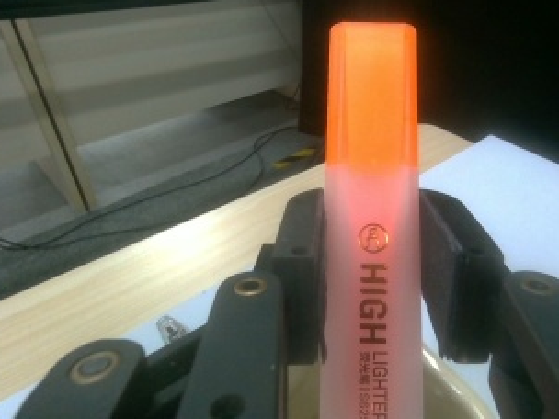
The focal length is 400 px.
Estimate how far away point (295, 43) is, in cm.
170.6
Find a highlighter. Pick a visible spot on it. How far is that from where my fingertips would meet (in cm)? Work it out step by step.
Where the fingertips would meet: at (369, 221), depth ≈ 11.2 cm
Highlighter: at (372, 362), depth ≈ 7.7 cm
Forward = object depth - fingertip depth = 7.7 - 11.2 = -3.5 cm
Right of the fingertips ≈ -0.3 cm
Down from the fingertips ≈ 2.5 cm
Distance = √(forward² + right² + down²) = √((-3.5)² + (-0.3)² + 2.5²) = 4.3 cm
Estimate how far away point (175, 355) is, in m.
0.065
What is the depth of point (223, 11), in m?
1.400
